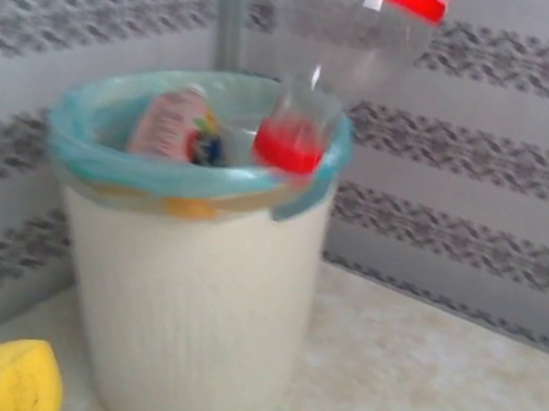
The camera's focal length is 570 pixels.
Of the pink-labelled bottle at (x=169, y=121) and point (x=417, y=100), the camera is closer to the pink-labelled bottle at (x=169, y=121).
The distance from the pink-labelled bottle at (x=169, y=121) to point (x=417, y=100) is 0.381 metres.
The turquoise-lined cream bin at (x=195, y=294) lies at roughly 0.472 metres from the camera.
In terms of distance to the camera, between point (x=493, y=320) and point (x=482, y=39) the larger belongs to point (x=493, y=320).
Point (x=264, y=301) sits 0.501 metres from the camera.
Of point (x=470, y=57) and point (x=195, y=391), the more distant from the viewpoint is point (x=470, y=57).
